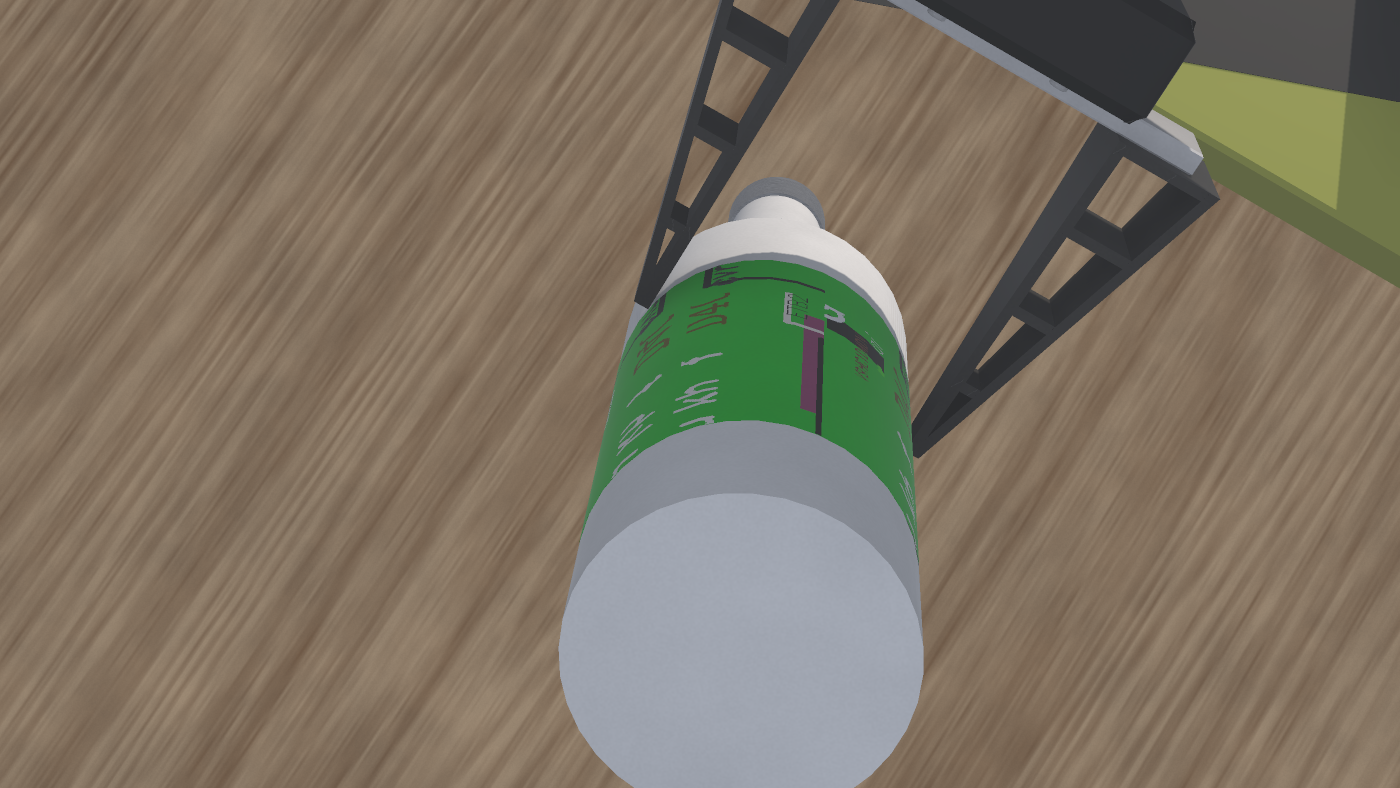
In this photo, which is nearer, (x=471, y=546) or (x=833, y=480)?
(x=833, y=480)

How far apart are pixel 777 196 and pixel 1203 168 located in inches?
6.81

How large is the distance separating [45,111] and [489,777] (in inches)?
19.13

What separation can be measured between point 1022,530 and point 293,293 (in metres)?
0.451

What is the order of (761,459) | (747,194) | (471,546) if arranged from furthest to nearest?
(471,546) > (747,194) > (761,459)

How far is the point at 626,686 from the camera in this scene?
571mm

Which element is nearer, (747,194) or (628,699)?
(628,699)

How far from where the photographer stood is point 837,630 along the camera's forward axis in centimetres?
56.4

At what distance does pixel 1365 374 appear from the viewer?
5.275ft

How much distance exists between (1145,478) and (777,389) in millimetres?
1012

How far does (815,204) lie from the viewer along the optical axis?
2.743ft

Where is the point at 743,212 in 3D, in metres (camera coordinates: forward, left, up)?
(0.822, -0.013, 0.055)

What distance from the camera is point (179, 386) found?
1604mm

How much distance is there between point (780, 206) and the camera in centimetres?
81.6

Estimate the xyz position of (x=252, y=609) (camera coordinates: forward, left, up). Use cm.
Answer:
(157.1, 25.7, -12.4)

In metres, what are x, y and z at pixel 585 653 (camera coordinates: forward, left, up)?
(0.569, 0.024, -0.054)

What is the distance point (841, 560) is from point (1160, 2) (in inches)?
6.70

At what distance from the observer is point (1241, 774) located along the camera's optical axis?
1.548 meters

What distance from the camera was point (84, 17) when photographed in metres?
1.663

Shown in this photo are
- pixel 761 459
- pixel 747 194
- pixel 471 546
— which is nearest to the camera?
pixel 761 459

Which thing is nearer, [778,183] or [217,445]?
[778,183]

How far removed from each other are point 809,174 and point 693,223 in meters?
0.962

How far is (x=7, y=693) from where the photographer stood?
5.113 ft
